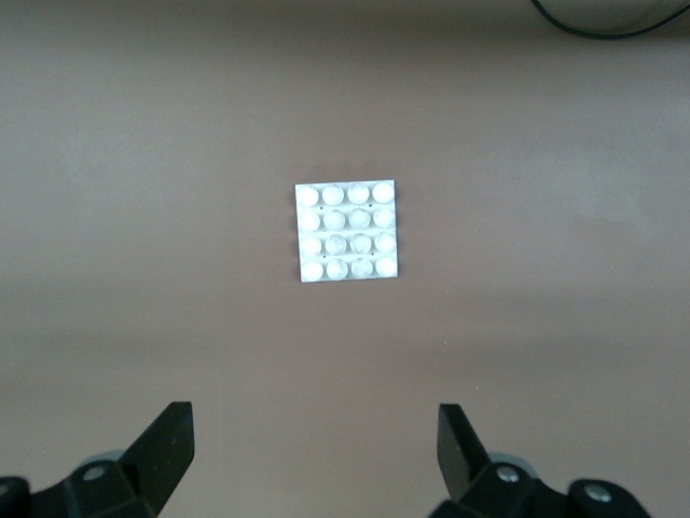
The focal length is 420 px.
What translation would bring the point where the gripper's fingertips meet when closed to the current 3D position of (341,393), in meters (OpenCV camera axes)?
(0.002, 0.121, 0.404)

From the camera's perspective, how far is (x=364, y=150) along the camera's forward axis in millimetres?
537

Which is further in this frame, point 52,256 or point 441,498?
point 441,498

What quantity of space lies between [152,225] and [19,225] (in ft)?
0.559

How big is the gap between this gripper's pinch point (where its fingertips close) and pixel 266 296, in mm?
400

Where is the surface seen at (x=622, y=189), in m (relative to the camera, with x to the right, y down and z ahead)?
(0.366, -0.095, 0.551)

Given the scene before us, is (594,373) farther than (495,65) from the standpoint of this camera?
Yes

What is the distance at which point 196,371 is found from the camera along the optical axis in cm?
55.9

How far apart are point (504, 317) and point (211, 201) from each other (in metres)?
0.417

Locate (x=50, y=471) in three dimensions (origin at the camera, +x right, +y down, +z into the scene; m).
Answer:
(-0.408, 0.288, 0.567)

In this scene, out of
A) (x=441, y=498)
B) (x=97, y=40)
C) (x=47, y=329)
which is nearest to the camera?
(x=97, y=40)

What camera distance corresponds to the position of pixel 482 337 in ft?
1.856

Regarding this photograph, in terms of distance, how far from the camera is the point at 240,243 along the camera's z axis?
0.544m

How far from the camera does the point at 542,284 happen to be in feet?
1.839

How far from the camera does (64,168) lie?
1.731 ft

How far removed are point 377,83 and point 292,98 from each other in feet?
0.360

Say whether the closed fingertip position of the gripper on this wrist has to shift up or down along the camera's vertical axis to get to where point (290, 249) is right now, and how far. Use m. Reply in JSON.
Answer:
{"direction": "up", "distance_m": 0.074}

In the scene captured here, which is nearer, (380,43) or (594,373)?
(380,43)

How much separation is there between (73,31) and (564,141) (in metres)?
0.636

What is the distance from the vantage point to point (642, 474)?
59.2 cm

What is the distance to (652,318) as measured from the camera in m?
0.569

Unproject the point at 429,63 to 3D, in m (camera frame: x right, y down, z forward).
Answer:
(0.104, -0.251, 0.528)

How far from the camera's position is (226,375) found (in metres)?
0.561

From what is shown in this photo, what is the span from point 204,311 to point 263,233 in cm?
13.0

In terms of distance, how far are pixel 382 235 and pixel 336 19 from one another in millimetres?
276

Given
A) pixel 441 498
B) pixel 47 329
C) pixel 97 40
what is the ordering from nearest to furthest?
1. pixel 97 40
2. pixel 47 329
3. pixel 441 498

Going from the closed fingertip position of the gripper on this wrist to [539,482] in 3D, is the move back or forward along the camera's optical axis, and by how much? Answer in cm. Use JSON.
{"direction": "back", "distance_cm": 5.7}
